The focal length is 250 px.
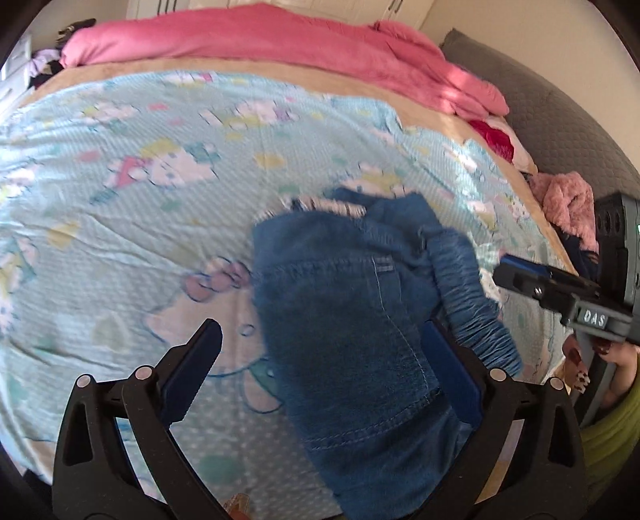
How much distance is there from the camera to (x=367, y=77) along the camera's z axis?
0.61 meters

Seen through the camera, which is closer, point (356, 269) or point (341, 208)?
point (356, 269)

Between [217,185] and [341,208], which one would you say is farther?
[217,185]

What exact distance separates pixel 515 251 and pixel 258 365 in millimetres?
400

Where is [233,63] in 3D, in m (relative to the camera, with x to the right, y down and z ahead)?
(-0.199, -0.440, 0.414)

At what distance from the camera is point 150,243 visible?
0.480 feet

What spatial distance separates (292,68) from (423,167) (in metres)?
0.42

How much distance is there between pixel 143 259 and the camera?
137 mm

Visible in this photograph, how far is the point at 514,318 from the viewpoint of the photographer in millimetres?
213

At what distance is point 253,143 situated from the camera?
0.812ft

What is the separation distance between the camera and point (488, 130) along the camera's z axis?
827 mm

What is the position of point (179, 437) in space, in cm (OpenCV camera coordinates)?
(-7.5, 9.7, 8.8)

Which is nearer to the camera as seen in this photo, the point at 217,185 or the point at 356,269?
the point at 356,269

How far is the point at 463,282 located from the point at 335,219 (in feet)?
0.29

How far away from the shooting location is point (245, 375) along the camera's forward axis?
0.12m

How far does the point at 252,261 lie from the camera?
0.17m

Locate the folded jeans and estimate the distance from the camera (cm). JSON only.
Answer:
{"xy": [360, 320], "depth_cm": 12.4}

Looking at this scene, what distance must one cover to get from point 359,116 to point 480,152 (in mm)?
408
